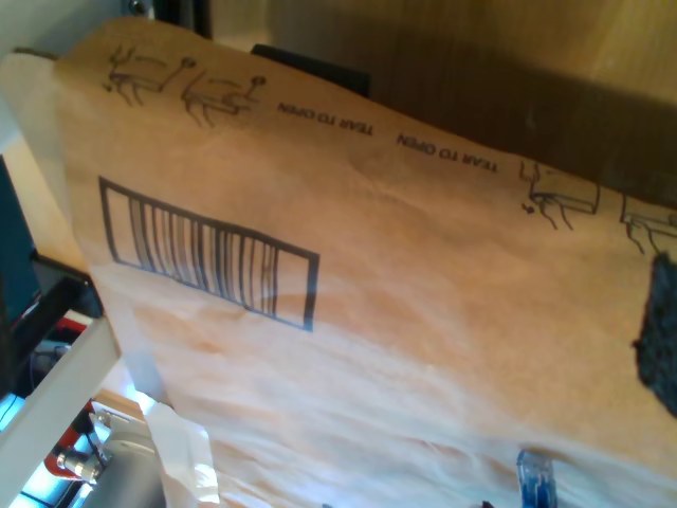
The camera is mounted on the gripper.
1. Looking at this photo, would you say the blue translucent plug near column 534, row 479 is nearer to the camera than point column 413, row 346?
No
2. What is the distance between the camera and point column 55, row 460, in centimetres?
Close to 64.0 centimetres.
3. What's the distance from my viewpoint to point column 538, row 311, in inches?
Approximately 6.7 inches.
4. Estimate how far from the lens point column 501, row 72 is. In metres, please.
Approximately 0.238 metres.
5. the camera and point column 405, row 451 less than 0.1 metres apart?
No
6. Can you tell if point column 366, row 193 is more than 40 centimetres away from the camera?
No
